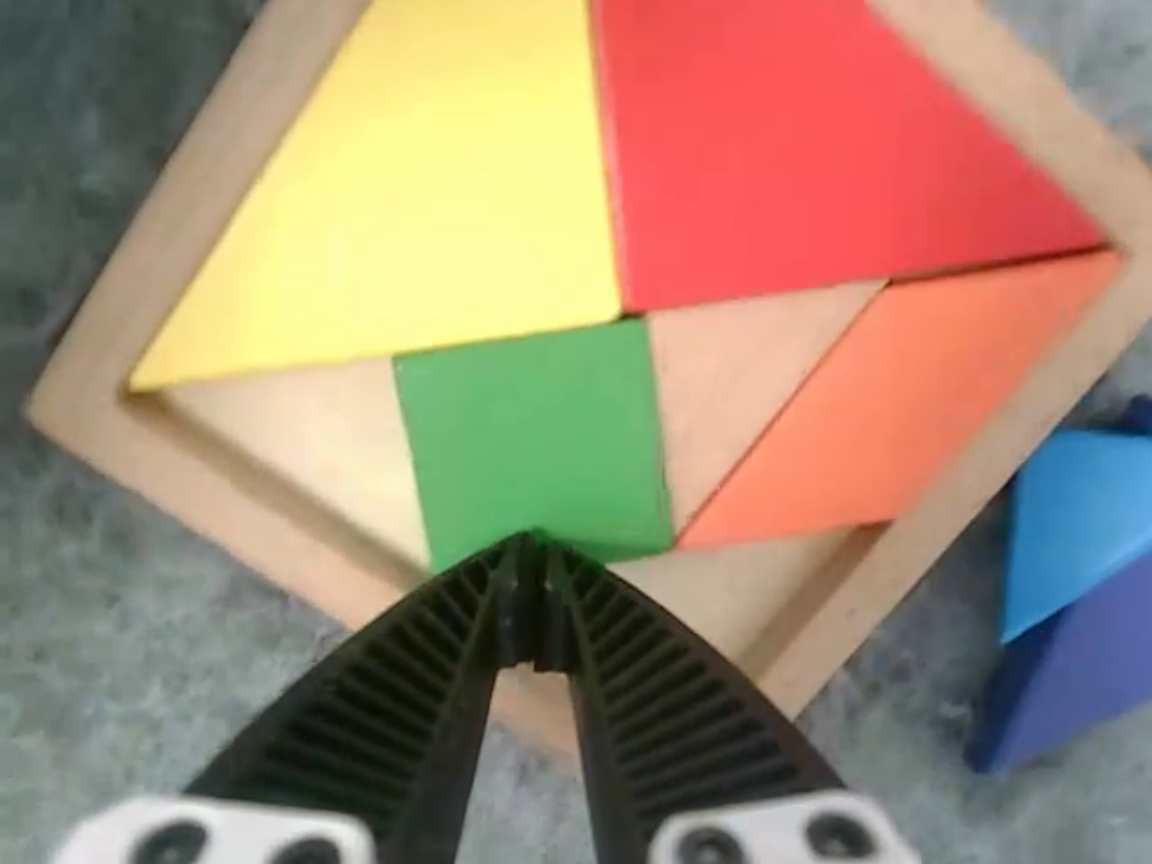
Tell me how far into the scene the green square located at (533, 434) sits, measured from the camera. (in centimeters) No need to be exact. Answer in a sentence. The green square located at (533, 434) lies at roughly 12cm from the camera.
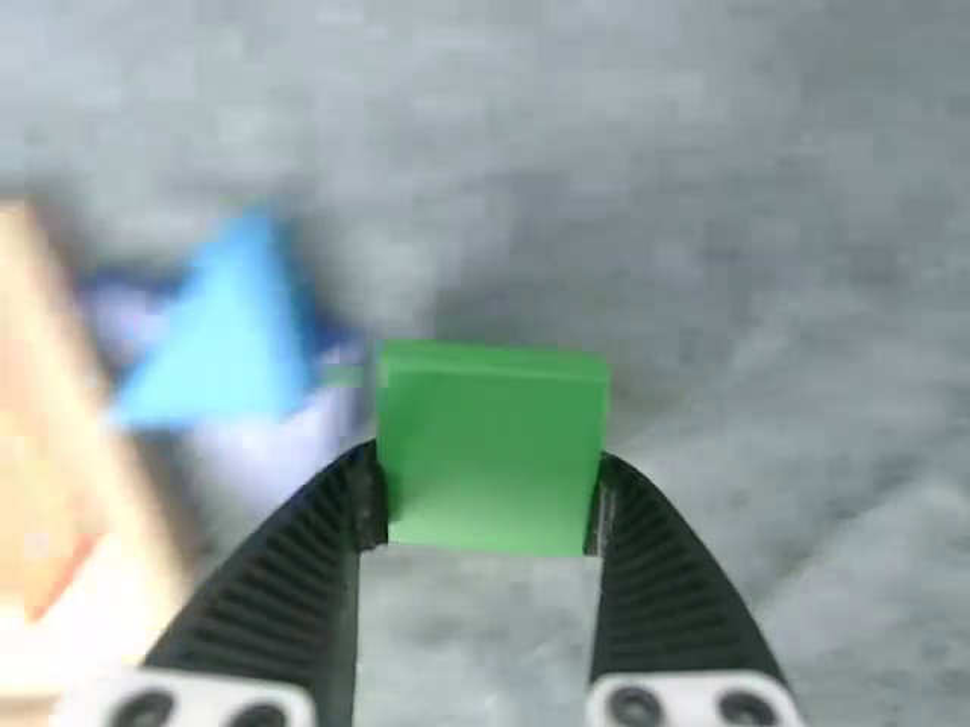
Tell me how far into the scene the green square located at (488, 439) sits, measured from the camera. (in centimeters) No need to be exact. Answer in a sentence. The green square located at (488, 439) lies at roughly 11cm from the camera.
